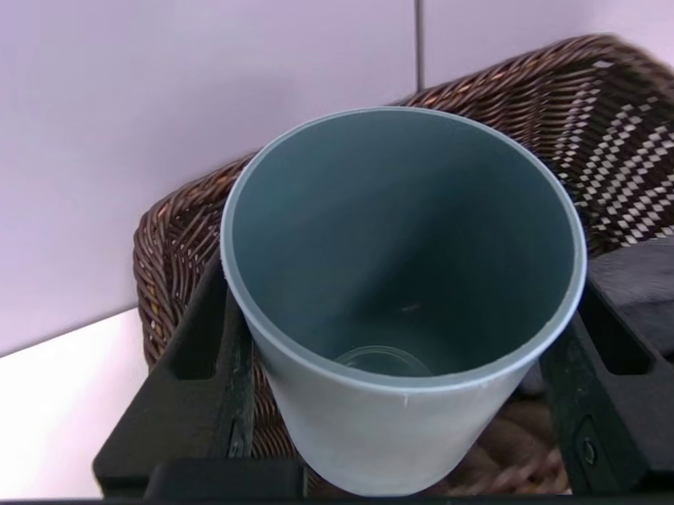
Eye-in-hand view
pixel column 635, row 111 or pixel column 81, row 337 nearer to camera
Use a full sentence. Of pixel column 635, row 111 and pixel column 81, row 337, the lower depth value goes to pixel column 635, row 111.
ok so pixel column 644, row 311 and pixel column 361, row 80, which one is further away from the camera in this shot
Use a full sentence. Of pixel column 644, row 311 and pixel column 361, row 80, the camera is farther from pixel column 361, row 80.
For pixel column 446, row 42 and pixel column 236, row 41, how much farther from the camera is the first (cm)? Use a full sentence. Measured from the camera, pixel column 446, row 42 sits behind pixel column 236, row 41 by 3.4 cm.
